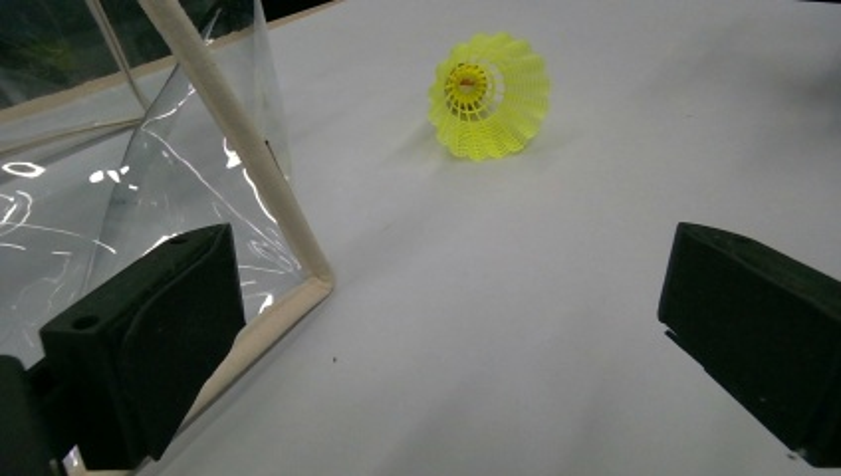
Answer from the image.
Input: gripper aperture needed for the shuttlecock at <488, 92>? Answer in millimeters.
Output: 64 mm
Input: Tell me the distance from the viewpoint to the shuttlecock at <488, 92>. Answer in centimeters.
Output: 23.7 cm
